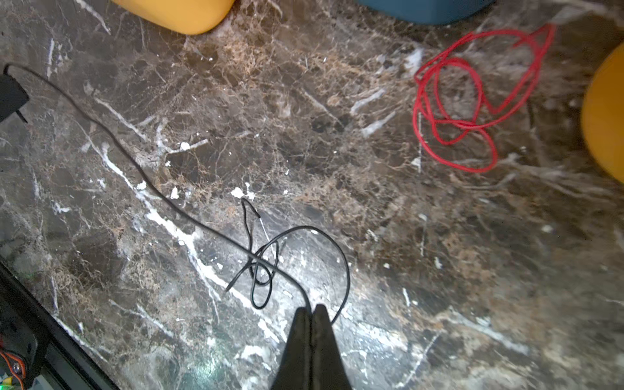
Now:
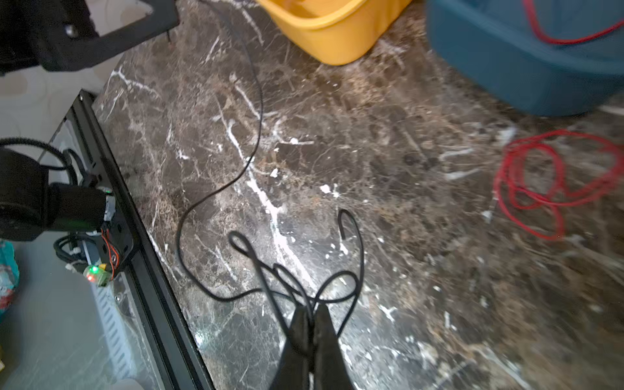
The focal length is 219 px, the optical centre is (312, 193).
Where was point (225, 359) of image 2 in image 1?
out of view
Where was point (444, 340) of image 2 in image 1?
[408, 320]
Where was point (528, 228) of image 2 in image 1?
[462, 163]
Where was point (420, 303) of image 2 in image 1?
[374, 288]
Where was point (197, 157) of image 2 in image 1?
[79, 204]
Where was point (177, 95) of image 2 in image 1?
[28, 133]
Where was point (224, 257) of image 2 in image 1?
[151, 315]
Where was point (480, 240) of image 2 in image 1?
[418, 195]
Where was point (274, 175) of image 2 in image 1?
[175, 195]
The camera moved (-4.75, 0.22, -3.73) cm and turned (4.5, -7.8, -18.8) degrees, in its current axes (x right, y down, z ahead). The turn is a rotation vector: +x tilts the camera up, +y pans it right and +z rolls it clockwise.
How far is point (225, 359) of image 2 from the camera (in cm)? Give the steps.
Match in image 1: out of view, so can't triangulate
Estimated depth: about 22.6 cm
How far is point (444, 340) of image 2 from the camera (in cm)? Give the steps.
Match in image 1: (408, 320)
Lens distortion: small, but non-square pixels can throw off triangulation
Estimated depth: about 15.9 cm
